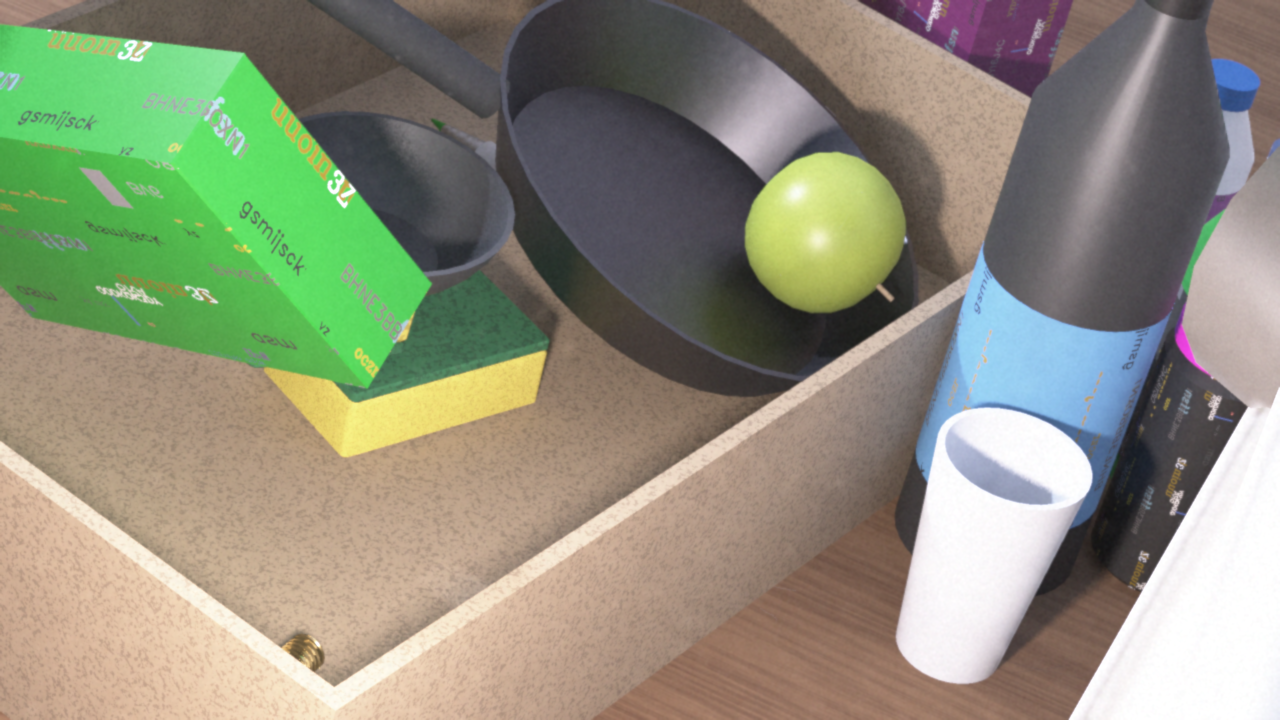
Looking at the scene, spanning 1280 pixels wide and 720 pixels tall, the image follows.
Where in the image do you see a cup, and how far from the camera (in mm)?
(986,538), 1290 mm

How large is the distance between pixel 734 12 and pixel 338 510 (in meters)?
0.413

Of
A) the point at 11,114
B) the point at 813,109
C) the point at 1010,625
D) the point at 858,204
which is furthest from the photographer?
the point at 813,109

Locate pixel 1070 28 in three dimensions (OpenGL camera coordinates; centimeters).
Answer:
(26.3, 20.3, -186.0)

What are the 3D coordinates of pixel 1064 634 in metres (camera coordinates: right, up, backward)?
(0.194, -0.126, -1.391)

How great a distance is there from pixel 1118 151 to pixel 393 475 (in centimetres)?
35.9

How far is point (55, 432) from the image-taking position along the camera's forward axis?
1354 mm

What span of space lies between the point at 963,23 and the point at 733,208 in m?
0.162

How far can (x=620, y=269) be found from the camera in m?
1.438

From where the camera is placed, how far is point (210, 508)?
133.4 cm

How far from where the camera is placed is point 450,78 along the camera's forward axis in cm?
139.2

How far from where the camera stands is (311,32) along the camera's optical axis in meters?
1.574

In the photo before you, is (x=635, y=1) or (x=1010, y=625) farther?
(x=635, y=1)

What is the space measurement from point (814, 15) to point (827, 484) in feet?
1.071

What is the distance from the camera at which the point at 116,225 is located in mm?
1205

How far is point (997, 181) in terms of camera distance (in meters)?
1.556

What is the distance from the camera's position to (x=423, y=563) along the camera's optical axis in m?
1.334

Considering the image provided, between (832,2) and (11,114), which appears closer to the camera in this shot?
(11,114)
